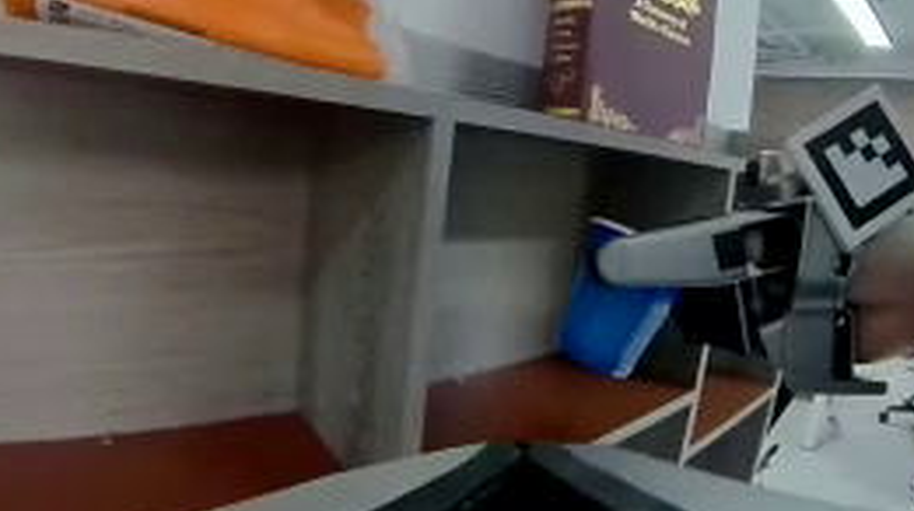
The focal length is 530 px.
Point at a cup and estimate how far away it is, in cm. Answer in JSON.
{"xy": [614, 323], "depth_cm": 28.4}
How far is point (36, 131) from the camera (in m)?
0.214
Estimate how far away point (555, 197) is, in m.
0.489
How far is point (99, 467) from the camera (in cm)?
21.6
